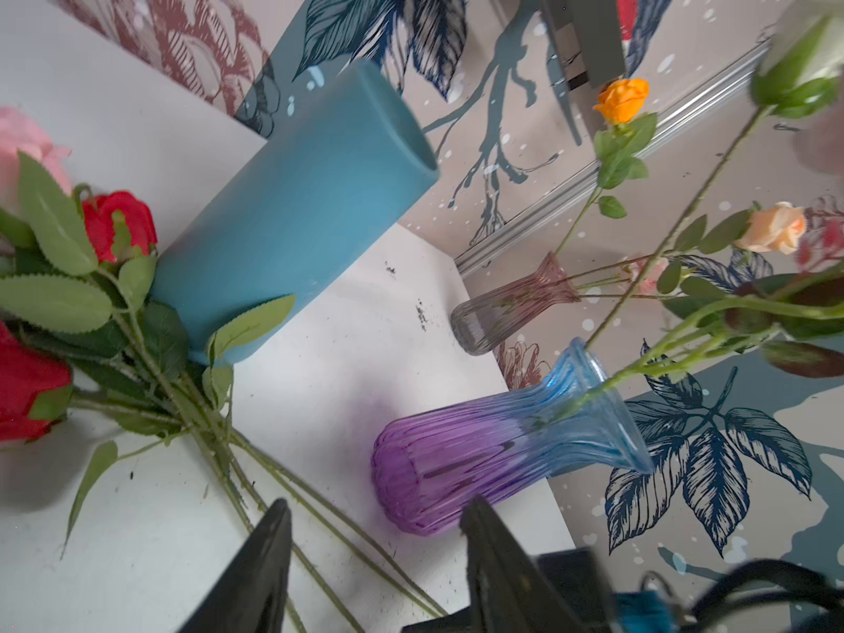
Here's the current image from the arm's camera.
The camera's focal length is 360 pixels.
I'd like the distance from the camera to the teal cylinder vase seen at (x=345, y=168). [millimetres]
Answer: Close to 177 millimetres.
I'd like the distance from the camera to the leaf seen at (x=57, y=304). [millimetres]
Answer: Close to 183 millimetres.
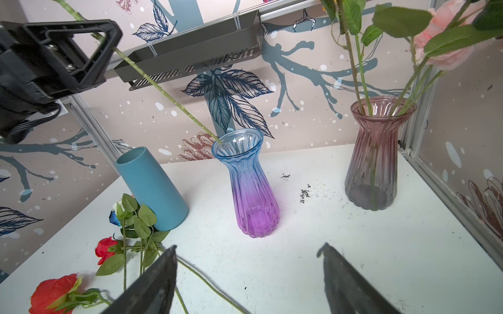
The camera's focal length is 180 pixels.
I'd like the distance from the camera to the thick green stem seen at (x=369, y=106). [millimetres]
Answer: Close to 339 millimetres.
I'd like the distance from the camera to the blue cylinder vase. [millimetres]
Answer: Close to 422 millimetres.
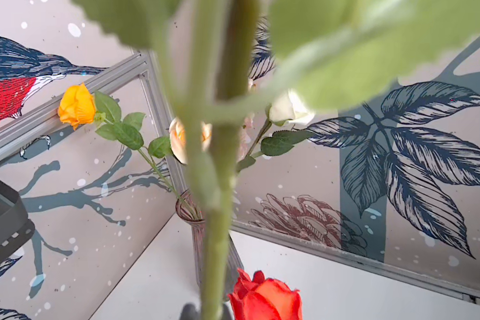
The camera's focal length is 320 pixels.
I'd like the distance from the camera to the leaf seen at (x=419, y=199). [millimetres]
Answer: Close to 566 millimetres.
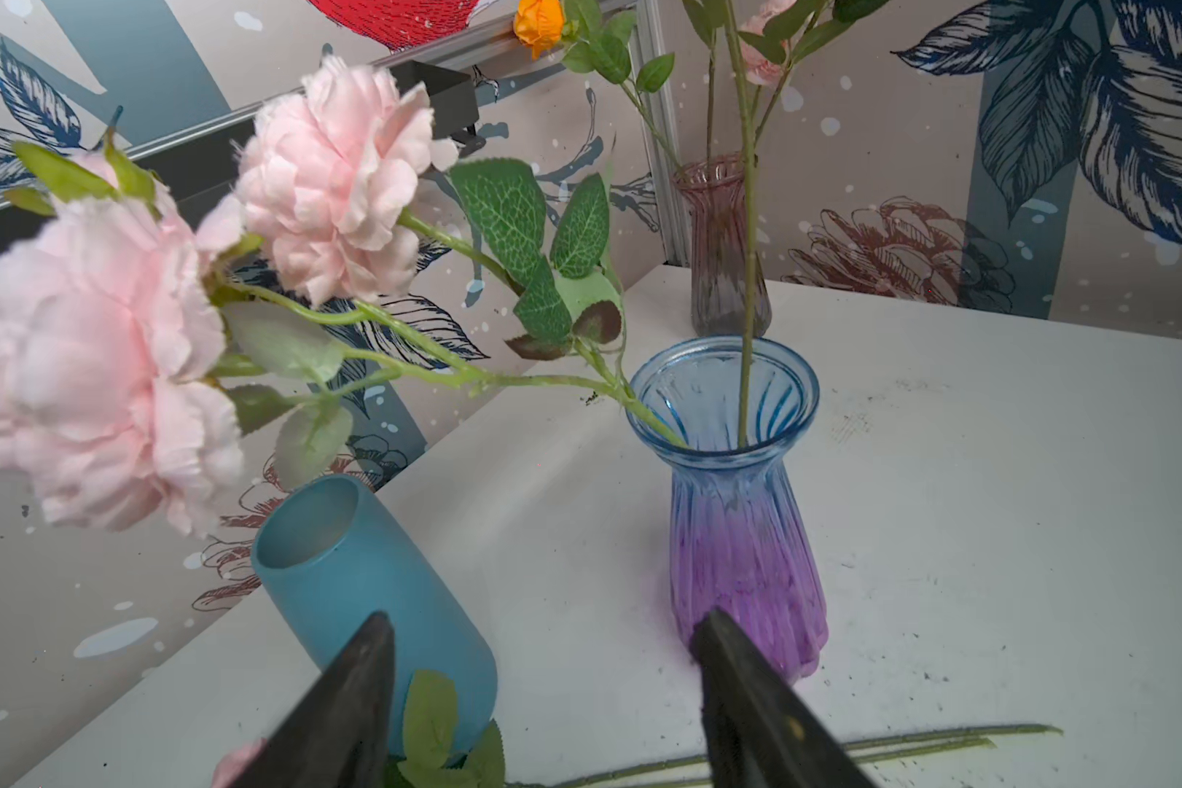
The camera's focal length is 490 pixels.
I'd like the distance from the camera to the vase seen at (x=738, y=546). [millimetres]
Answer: Close to 287 millimetres.
